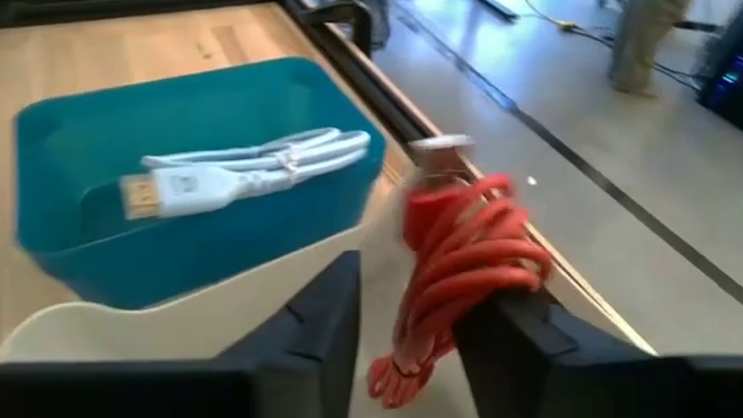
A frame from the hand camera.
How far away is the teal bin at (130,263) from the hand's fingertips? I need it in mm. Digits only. 153
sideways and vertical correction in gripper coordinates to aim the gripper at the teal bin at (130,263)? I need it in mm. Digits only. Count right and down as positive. [-123, 45]
